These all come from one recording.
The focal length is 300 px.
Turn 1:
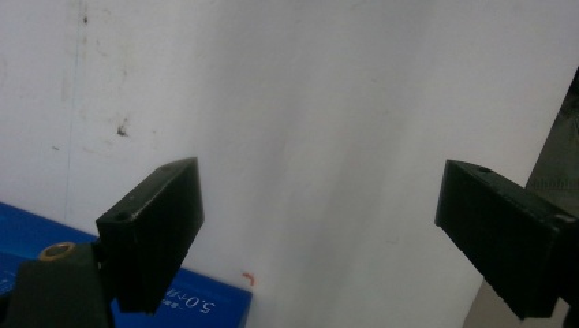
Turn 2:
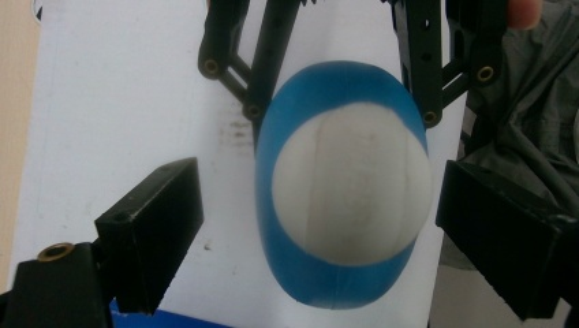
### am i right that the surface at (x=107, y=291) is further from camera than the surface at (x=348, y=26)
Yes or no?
no

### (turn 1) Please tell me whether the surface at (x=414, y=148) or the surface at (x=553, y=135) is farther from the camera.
the surface at (x=553, y=135)

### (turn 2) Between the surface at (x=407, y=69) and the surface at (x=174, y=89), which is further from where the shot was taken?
the surface at (x=174, y=89)

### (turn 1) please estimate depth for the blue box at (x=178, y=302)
0.186 metres

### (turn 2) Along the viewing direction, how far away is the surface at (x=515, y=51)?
0.411 metres

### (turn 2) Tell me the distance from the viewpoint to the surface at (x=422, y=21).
0.076 metres

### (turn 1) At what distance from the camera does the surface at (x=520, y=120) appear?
0.167 metres

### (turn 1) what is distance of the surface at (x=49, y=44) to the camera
0.202 metres

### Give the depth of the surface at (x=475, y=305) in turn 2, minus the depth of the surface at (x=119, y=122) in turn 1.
0.754 metres

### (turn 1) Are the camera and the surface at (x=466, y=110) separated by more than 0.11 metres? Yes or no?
yes

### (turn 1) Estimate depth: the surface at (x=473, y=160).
0.175 metres

